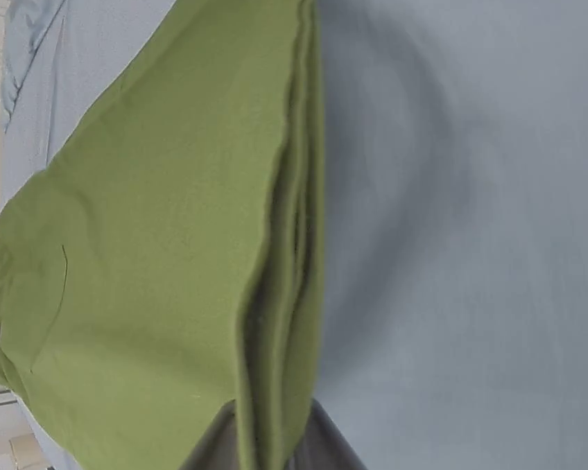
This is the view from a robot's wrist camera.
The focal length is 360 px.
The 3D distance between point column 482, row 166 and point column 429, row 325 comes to 0.055 m.
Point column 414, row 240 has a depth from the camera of 0.123 m.
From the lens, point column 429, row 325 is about 0.119 m away.
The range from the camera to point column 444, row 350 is 0.115 m.
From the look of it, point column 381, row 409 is 0.130 m from the camera.
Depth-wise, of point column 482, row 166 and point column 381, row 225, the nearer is point column 482, row 166.
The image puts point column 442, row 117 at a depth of 0.115 m.
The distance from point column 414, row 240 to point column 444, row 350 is 0.038 m.
